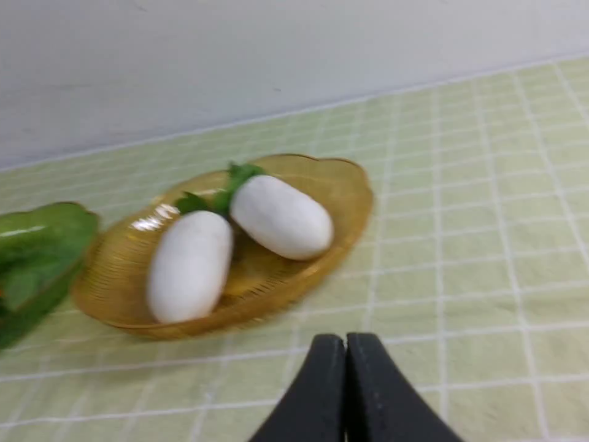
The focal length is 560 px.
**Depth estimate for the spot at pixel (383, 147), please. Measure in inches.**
24 in.

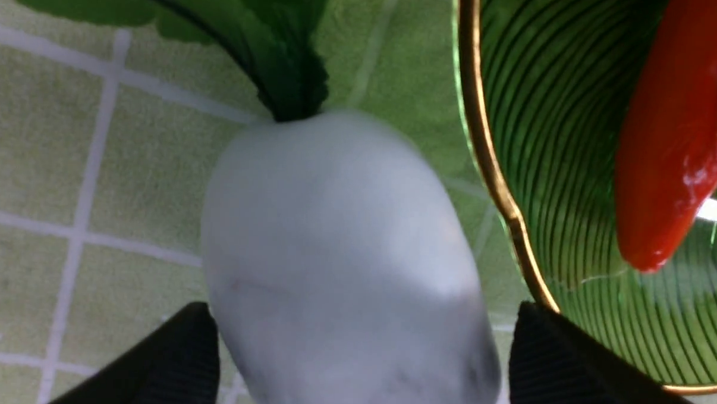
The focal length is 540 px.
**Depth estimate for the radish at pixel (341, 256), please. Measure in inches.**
4 in.

